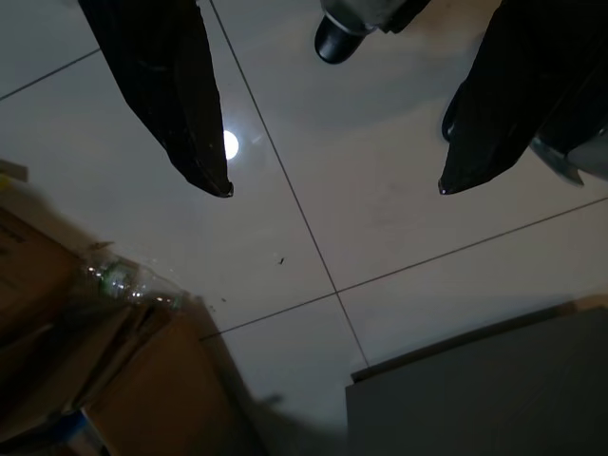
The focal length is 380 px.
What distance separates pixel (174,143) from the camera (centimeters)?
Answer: Around 8.0 centimeters.
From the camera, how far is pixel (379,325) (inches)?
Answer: Around 32.1 inches.
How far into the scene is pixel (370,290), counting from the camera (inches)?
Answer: Around 30.8 inches.
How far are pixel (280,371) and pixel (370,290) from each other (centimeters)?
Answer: Around 28.0 centimeters.
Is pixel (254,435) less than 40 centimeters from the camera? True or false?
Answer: False.
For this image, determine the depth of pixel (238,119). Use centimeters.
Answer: Around 64.3 centimeters.
